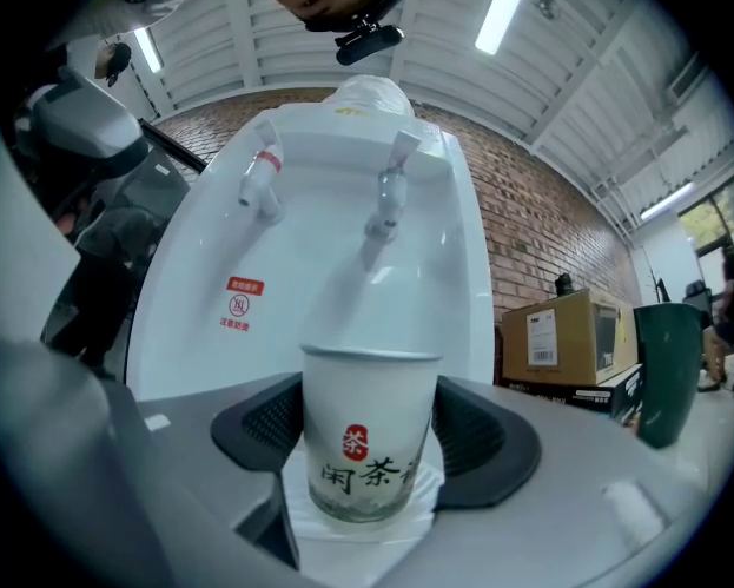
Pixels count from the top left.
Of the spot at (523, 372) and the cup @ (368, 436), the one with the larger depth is the spot at (523, 372).
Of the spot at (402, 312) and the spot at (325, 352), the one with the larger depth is the spot at (402, 312).
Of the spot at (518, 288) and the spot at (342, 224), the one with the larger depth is the spot at (518, 288).
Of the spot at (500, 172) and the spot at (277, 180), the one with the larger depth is the spot at (500, 172).
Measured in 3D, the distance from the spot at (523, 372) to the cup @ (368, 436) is 61 cm.
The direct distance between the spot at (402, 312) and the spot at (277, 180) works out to 18 cm.
